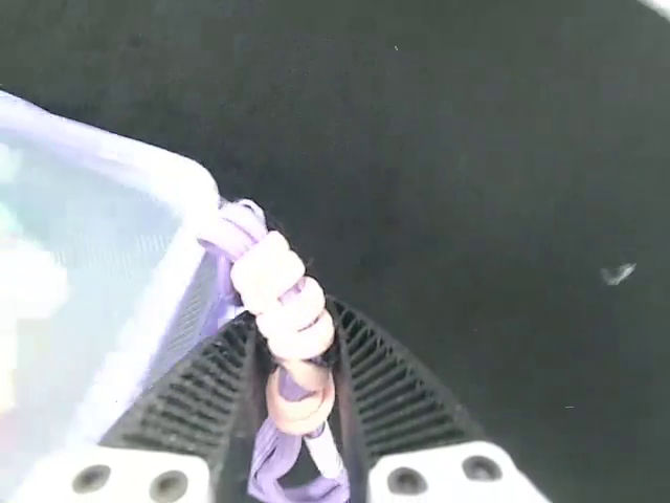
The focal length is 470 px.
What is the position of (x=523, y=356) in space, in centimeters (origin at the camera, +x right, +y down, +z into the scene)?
(11.5, 6.5, 28.1)

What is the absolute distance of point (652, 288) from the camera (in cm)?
29.3

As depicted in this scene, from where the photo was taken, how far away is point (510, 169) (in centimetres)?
28.7

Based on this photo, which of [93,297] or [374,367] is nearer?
[374,367]

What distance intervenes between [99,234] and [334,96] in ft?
0.49

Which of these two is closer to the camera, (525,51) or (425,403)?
(425,403)

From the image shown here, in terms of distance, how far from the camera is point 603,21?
299 mm

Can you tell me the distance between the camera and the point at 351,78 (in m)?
0.28

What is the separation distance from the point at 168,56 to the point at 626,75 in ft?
0.91

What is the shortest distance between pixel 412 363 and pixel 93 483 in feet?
0.21

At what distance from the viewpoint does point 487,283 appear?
28.1cm

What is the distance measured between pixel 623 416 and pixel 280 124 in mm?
268

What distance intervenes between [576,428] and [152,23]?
33.6cm

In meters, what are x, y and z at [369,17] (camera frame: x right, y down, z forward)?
(0.024, -0.135, 0.281)

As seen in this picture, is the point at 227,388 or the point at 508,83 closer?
the point at 227,388

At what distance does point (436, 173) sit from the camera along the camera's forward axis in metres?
0.28

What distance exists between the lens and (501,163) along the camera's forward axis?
28.7cm

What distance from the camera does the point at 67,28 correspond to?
0.26 meters

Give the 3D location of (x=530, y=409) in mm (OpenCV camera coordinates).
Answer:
(118, 95, 279)

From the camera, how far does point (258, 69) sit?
0.27m

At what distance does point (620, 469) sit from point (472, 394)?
0.340 ft
